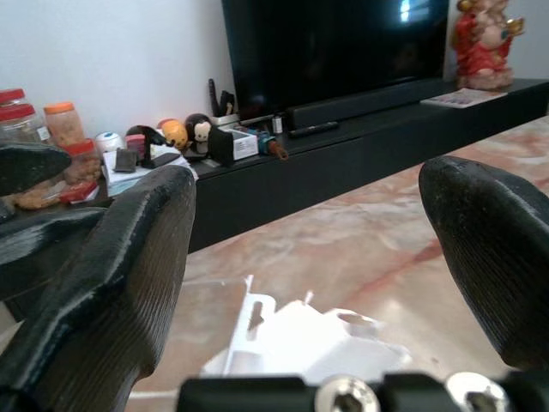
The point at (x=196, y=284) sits 310 mm from the camera.
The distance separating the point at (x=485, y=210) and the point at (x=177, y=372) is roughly 219 mm.
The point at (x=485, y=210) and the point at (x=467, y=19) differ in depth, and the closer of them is the point at (x=485, y=210).
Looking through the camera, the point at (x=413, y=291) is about 268 mm away.
